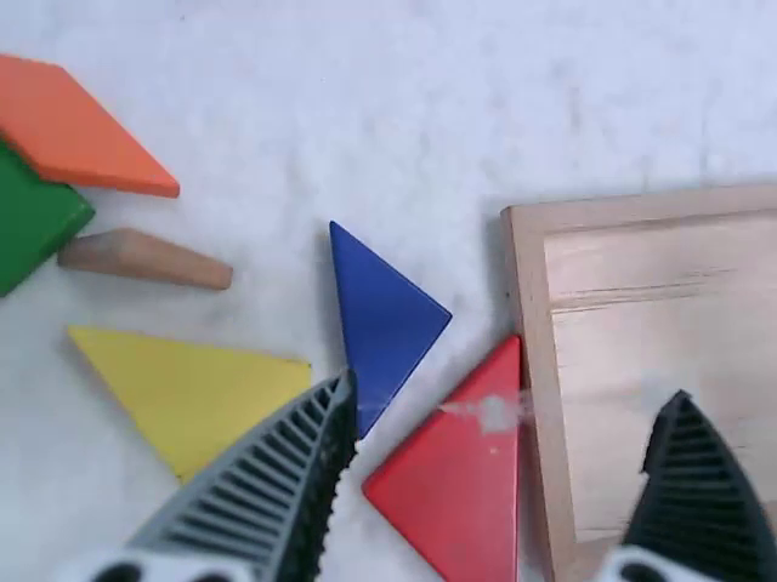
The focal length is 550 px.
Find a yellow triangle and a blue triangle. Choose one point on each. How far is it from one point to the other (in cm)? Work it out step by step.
Yellow triangle: pixel (194, 387), depth ≈ 15.4 cm
Blue triangle: pixel (384, 318), depth ≈ 16.3 cm
Difference across the image ≈ 5.6 cm
Depth difference = 16.3 - 15.4 = 0.9 cm
Total distance = √(difference across the image² + depth difference²) = √(5.6² + 0.9²) = 5.7 cm
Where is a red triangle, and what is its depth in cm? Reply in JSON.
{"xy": [455, 485], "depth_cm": 16.3}
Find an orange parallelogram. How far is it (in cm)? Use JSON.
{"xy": [73, 126], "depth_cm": 15.0}
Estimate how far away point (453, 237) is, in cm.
17.6
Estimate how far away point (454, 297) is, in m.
0.175
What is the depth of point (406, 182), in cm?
17.5
